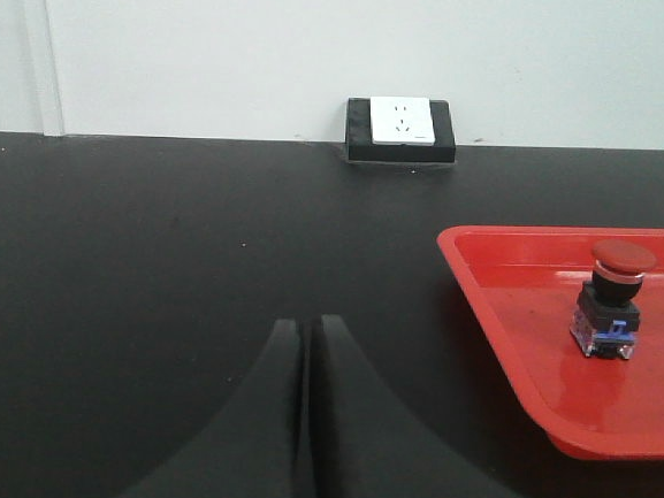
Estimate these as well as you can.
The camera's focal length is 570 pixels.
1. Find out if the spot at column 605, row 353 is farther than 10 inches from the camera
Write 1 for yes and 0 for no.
1
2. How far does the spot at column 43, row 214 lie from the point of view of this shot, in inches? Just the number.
23
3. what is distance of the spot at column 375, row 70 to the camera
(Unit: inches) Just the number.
32
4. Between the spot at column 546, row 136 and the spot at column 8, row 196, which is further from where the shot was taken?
spot at column 546, row 136
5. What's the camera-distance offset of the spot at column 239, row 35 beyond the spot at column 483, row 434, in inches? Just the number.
17
